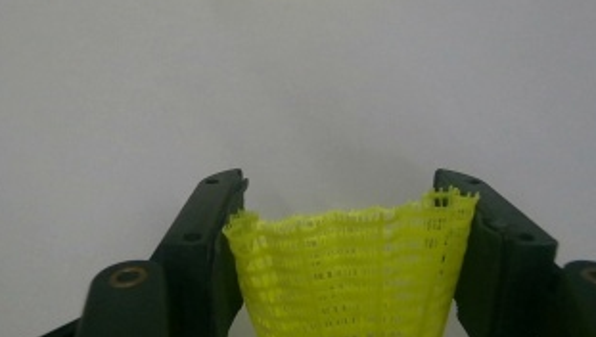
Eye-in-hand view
[request] What's the depth to pixel <188, 265>?
[reply] Approx. 0.070 m
[request] Which of the yellow shuttlecock at <355, 305> or pixel <265, 209> is the shorter distance from the camera?
[reply] The yellow shuttlecock at <355, 305>
[request] Does pixel <313, 295> lie farther from the camera than pixel <296, 16>?
[reply] No
[request] Is pixel <54, 322> further away from the camera than pixel <537, 71>?
[reply] No
[request] Let me know the depth of pixel <501, 54>.
[reply] Approx. 0.167 m
[request] How long would a straight line from pixel <537, 71> to the yellow shuttlecock at <355, 305> be?
[reply] Approx. 0.139 m
[request] Based on this photo, what's the distance between pixel <296, 16> and pixel <54, 322>?
[reply] Approx. 0.137 m
